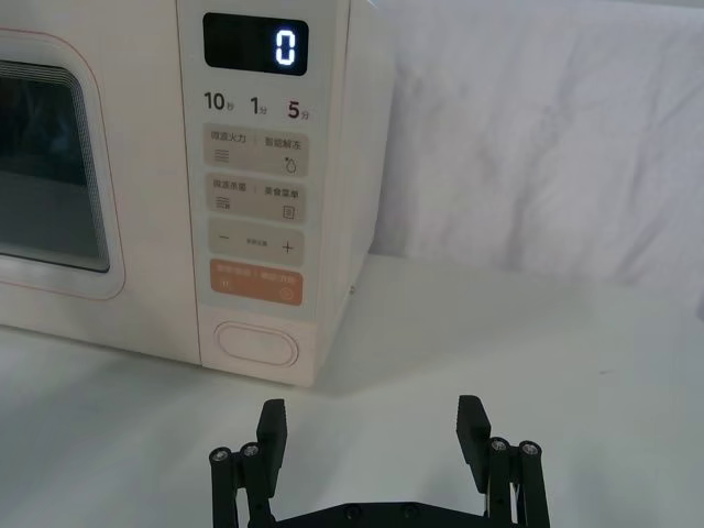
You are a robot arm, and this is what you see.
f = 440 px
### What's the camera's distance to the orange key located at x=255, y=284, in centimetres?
26.1 cm.

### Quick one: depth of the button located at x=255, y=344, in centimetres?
28.1 cm.

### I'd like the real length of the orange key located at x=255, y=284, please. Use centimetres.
5.7 cm.

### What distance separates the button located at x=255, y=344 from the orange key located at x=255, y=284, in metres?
0.045 m.

